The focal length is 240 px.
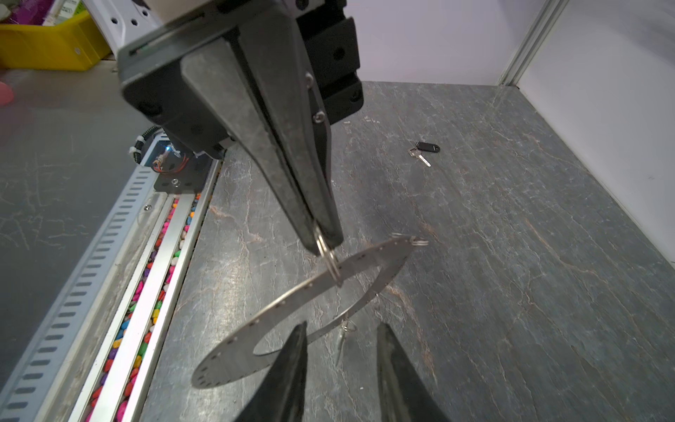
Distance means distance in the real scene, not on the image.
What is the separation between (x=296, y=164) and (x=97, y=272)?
37.8cm

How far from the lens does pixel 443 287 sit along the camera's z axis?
31.7 centimetres

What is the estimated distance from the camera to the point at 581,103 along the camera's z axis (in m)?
0.511

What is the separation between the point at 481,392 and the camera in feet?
0.833

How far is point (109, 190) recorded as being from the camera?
37.1 cm

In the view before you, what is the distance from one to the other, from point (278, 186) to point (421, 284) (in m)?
0.289

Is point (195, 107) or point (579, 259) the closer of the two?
point (195, 107)

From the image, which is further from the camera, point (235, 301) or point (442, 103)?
point (442, 103)

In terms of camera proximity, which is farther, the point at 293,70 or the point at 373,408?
the point at 373,408

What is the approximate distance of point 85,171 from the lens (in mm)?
387

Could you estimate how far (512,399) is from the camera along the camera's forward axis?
9.94 inches

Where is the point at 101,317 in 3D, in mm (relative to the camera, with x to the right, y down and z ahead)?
(-277, 124, 274)

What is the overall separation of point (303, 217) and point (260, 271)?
0.263 metres

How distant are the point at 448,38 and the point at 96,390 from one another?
0.866 m

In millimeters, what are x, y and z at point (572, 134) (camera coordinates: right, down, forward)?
(513, -142, 523)

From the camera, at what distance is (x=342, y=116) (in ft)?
0.471

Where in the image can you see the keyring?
[365, 264]

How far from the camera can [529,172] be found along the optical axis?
453mm
